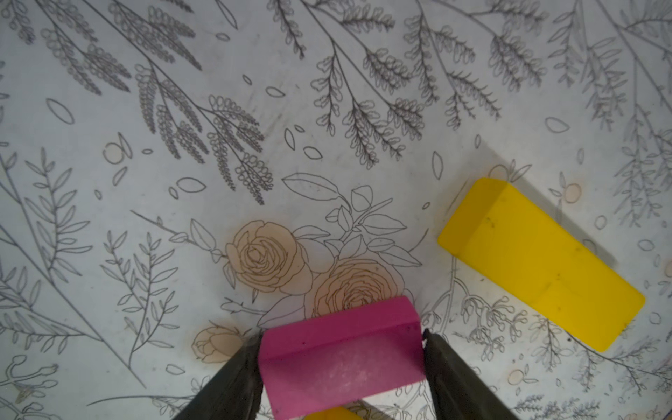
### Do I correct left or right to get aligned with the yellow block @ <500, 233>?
My answer: right.

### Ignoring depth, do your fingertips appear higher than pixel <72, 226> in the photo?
No.

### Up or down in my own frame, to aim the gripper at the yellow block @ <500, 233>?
The gripper should go up.

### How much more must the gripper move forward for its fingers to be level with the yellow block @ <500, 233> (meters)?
Something like 0.008m.

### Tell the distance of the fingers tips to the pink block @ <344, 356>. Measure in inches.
Around 0.4in to the pink block @ <344, 356>.

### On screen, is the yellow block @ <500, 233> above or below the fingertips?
The yellow block @ <500, 233> appears above the fingertips in the picture.

